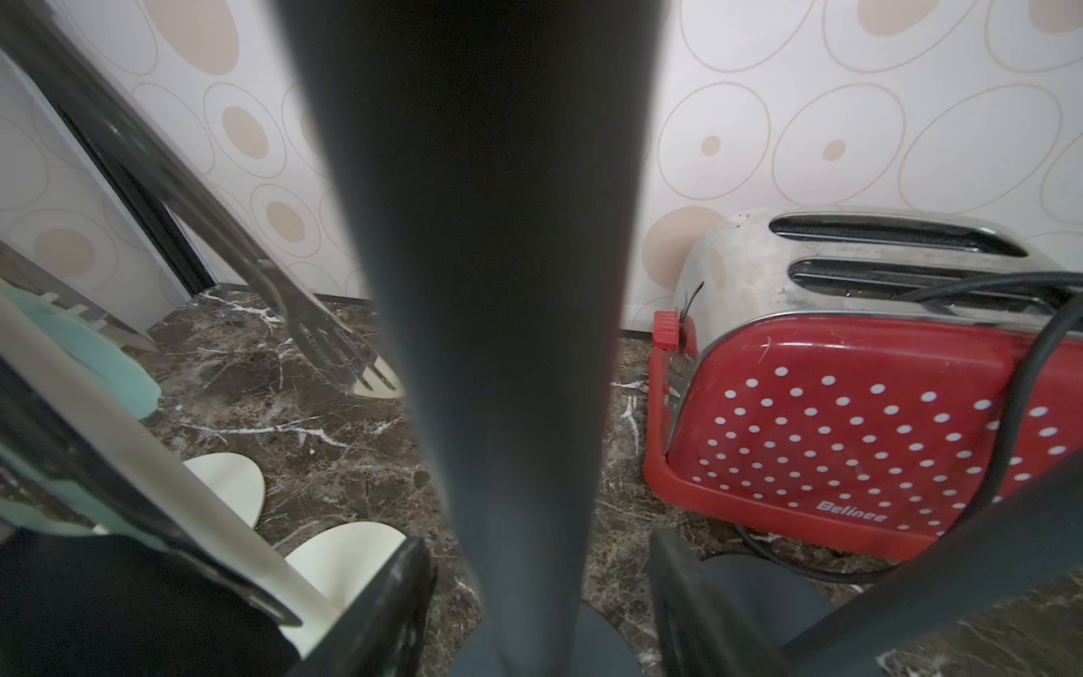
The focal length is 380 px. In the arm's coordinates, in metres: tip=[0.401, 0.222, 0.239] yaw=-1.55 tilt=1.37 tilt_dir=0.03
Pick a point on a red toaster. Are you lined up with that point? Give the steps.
Red toaster: at (849, 439)
Spot straight below the gripper: below the image
Gap right in the image ≈ 0.182 m
Gap up in the image ≈ 0.102 m
Image right, in the arm's axes = (cos(yaw), sin(yaw)) = (cos(-1.55), sin(-1.55)) = (0.021, -1.000)
Image up, in the arm's axes = (-sin(yaw), cos(yaw)) = (1.000, 0.021)
Move = gap right × image right + gap up × image up = 0.182 × (0.021, -1.000) + 0.102 × (1.000, 0.021) = (0.106, -0.180) m
Target = tip + move = (0.401, 0.222) + (0.106, -0.180) = (0.507, 0.042) m
Distance to move = √(0.106² + (-0.180)²) = 0.209 m
Lined up (within 0.02 m)? 0.209 ≥ 0.02, so no
